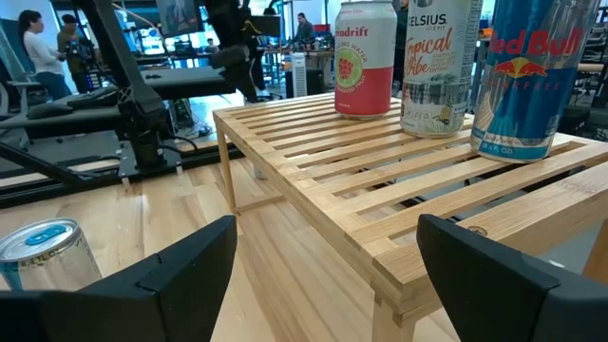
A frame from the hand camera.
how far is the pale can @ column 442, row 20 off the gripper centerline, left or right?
I'd say 9.9 cm right.
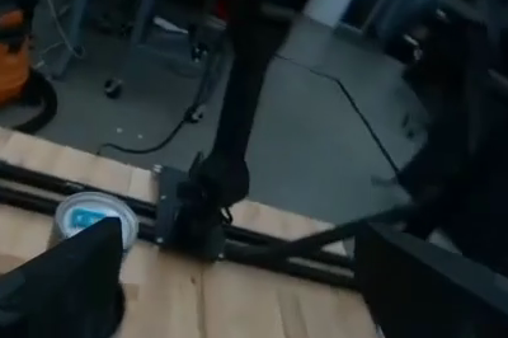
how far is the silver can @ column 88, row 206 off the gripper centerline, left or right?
I'd say 9.1 cm left.
